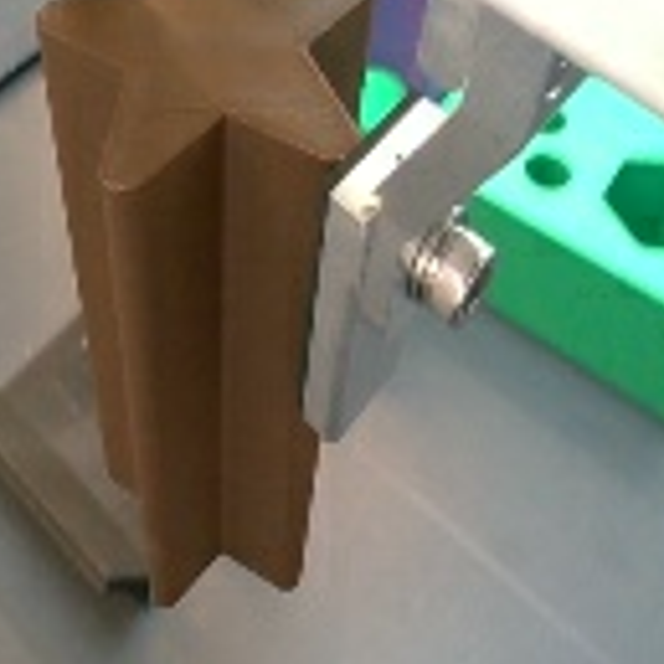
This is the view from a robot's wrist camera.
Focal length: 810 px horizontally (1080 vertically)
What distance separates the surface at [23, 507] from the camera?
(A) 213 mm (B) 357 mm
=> (B)
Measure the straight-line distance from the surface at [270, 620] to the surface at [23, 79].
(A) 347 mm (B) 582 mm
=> (A)
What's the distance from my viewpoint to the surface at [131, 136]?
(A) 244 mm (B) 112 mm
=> (B)
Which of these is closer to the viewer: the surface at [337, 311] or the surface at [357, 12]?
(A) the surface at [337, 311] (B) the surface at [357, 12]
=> (A)
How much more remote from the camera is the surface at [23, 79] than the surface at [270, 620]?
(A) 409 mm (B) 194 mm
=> (B)
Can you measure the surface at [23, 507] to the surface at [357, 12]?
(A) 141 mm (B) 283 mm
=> (B)
